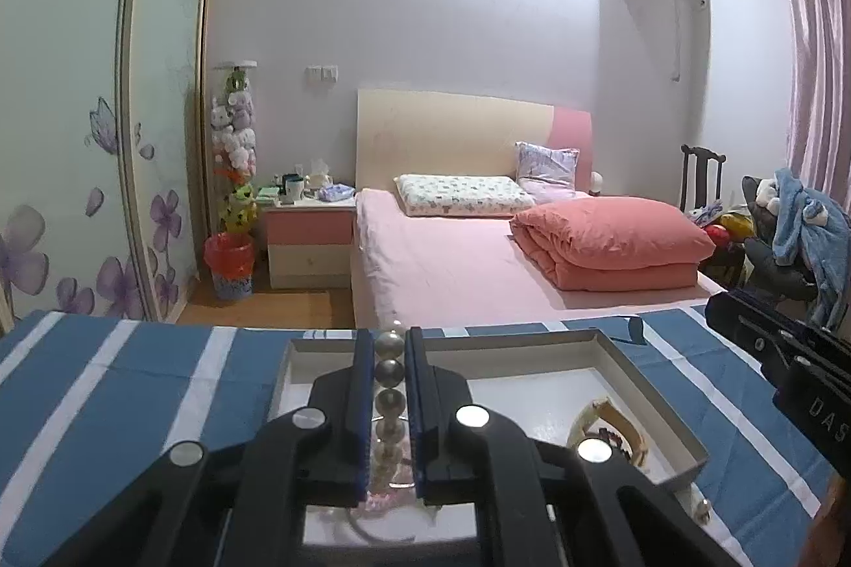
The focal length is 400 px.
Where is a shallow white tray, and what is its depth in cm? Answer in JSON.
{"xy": [539, 377], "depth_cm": 36.1}
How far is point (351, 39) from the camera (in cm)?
197.4
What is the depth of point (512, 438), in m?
0.071
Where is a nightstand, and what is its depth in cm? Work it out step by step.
Pixel: (309, 234)
Edge pixels: (308, 198), (309, 287)
Apparent span = sqrt((309 - 308)^2 + (287 - 198)^2) = 89 px
True span: about 46.5 cm
Distance from the camera = focal length * true span / apparent span = 400 * 46.5 / 89 = 209.0 cm
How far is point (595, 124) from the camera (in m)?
2.298
